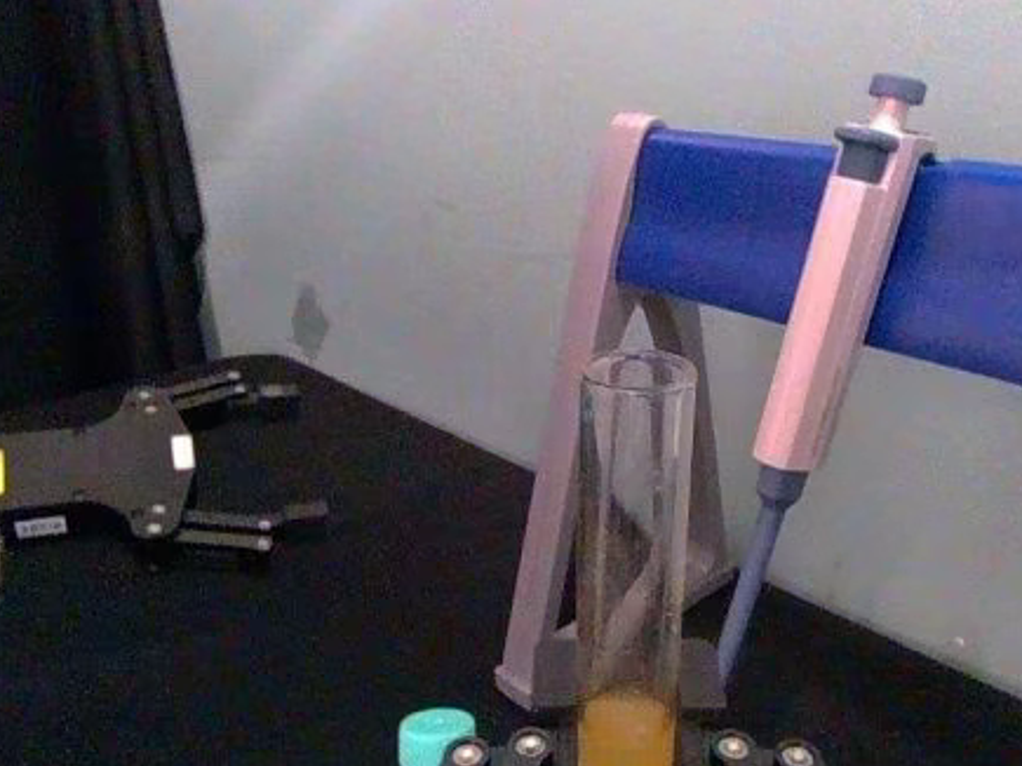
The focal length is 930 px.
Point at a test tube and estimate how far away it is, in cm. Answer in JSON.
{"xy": [637, 391], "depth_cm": 12.0}
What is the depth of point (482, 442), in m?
0.73
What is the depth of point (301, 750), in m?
0.41
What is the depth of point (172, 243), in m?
0.96
